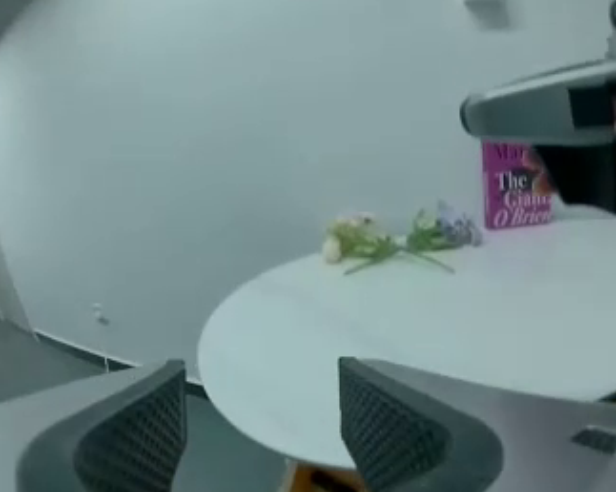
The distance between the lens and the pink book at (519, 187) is 61 cm.
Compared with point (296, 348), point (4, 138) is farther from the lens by 70 cm.
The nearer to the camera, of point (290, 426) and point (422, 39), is point (290, 426).
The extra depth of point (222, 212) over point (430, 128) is 22 cm.
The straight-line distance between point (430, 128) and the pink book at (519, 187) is 25 cm.
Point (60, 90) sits 87 cm from the camera.
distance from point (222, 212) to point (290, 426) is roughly 71 cm
